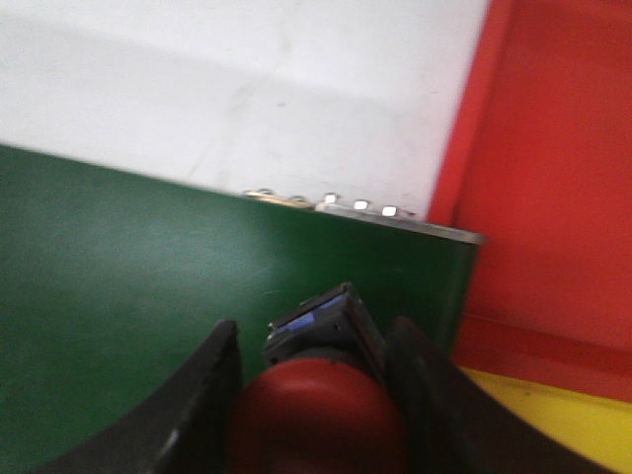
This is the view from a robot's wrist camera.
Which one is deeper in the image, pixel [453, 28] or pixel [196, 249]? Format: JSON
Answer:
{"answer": "pixel [453, 28]"}
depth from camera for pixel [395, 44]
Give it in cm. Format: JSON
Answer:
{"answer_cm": 29.0}
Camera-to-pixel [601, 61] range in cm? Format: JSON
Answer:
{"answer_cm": 28.9}
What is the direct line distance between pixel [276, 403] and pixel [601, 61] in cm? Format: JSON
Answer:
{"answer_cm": 29.6}
